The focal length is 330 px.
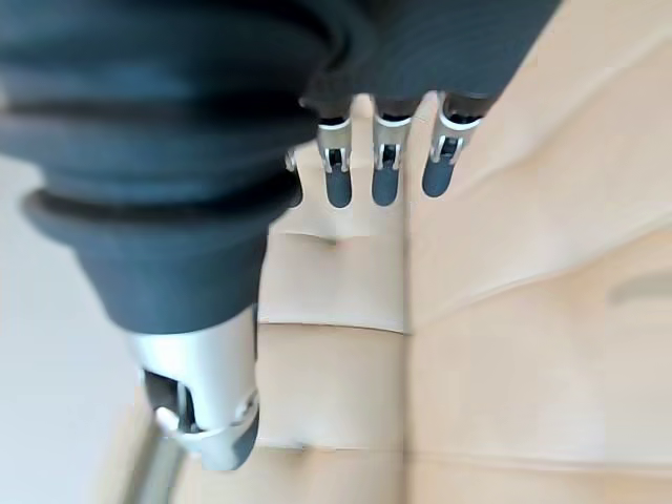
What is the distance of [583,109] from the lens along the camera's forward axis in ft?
1.300

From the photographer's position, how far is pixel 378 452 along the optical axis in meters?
0.497

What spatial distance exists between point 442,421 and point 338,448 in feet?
0.517

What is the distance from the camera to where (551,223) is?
1.312ft

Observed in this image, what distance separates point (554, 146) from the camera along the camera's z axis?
16.54 inches

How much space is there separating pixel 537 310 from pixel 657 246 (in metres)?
0.125

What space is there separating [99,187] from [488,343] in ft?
1.548

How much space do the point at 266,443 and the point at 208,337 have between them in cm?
51.4

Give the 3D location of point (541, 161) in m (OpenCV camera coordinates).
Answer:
(0.286, -0.143, 0.433)

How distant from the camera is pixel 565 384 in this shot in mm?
337

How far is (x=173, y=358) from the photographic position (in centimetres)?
6.1

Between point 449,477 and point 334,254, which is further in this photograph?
point 334,254

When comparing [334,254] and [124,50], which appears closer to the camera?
[124,50]

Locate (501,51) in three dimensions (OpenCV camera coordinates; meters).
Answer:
(0.034, -0.041, 0.063)

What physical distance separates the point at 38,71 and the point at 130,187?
0.015m

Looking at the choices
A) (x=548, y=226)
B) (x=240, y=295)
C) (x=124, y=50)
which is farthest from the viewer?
(x=548, y=226)

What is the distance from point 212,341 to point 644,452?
0.375m

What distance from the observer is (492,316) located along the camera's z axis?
438mm

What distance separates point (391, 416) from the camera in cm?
52.1

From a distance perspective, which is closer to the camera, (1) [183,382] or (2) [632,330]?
(1) [183,382]

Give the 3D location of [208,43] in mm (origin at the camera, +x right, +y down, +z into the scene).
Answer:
(-13, -26, 38)

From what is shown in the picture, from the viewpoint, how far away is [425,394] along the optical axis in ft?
1.707

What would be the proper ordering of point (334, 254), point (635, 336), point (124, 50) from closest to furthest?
point (124, 50), point (635, 336), point (334, 254)
